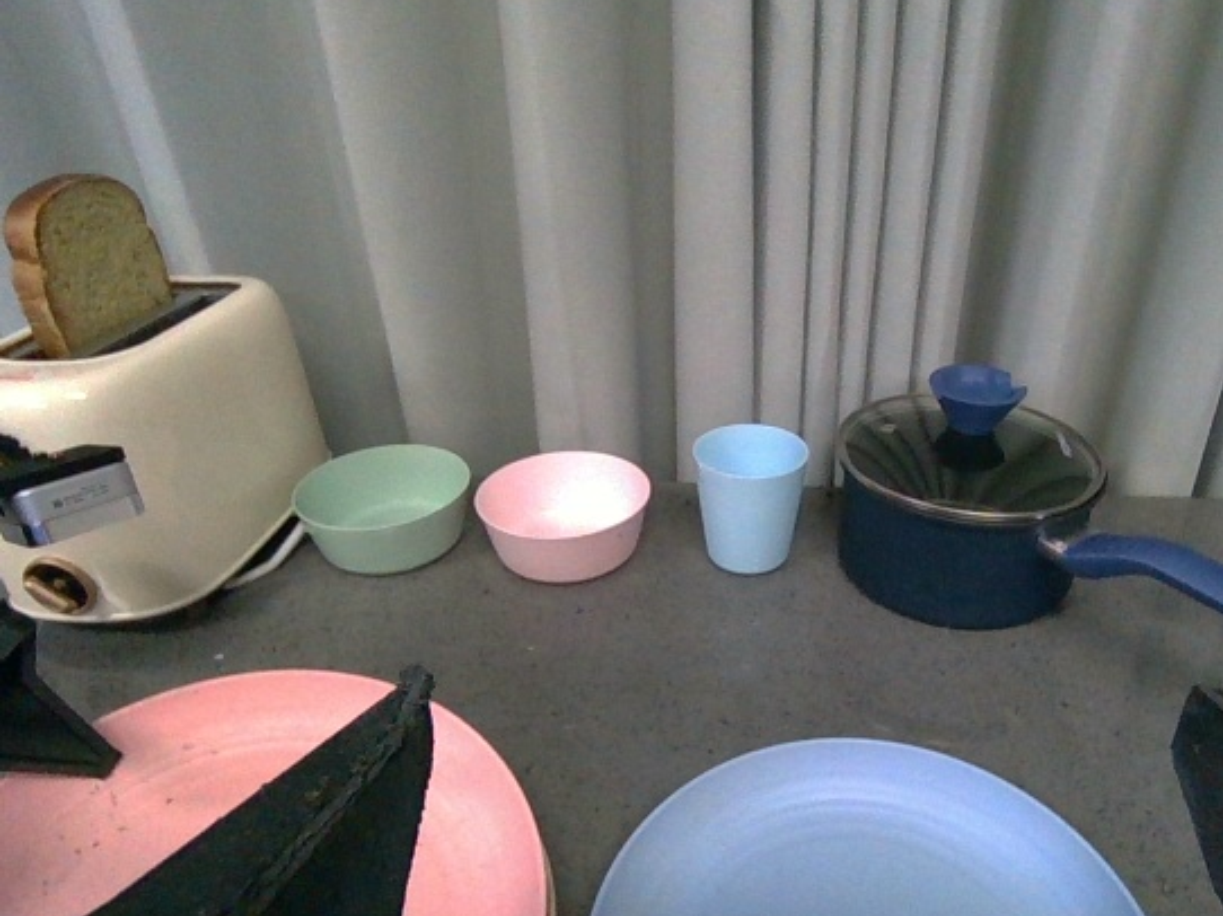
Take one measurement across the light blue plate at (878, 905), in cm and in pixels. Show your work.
Real span ≈ 21.4 cm
Opposite edges: (601, 888), (1127, 888)
Apparent span = 1127 - 601 = 526 px
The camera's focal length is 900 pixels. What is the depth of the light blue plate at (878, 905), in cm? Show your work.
Depth = focal length · real span / apparent span = 900 · 21.4 / 526 = 36.6 cm
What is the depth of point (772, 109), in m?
0.555
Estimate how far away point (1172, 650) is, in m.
0.543
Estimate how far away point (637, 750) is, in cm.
46.9
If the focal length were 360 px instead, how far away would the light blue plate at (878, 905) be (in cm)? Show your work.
Depth = focal length · real span / apparent span = 360 · 21.4 / 526 = 14.6 cm
